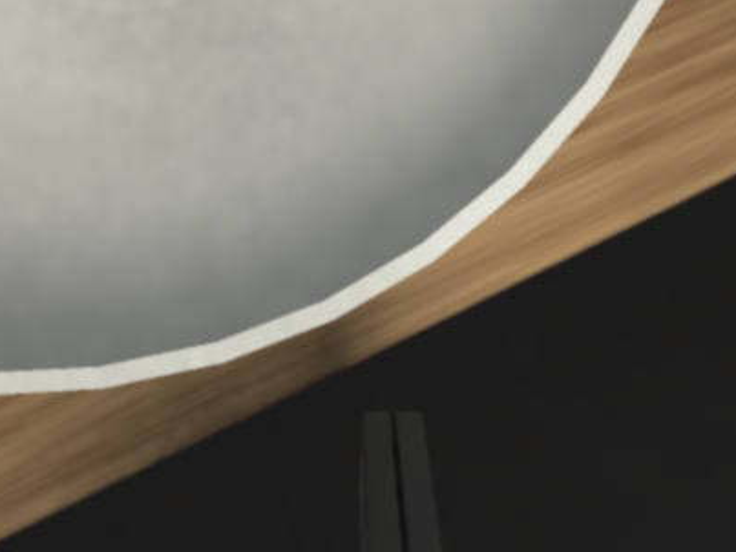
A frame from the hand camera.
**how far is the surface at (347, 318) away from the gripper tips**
~4.7 centimetres

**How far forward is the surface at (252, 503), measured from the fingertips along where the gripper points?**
~20.0 centimetres

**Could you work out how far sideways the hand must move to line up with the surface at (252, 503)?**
left: 7.6 centimetres

